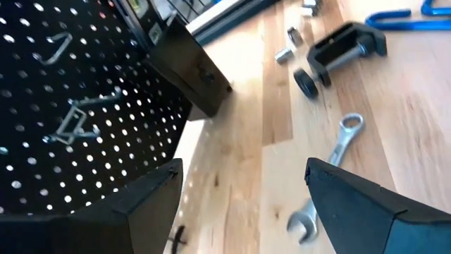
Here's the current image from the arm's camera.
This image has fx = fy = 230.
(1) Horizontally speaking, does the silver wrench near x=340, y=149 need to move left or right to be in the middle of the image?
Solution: left
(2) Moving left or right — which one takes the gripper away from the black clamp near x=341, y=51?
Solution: left
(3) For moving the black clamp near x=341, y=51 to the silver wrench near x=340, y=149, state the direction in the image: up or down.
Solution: down
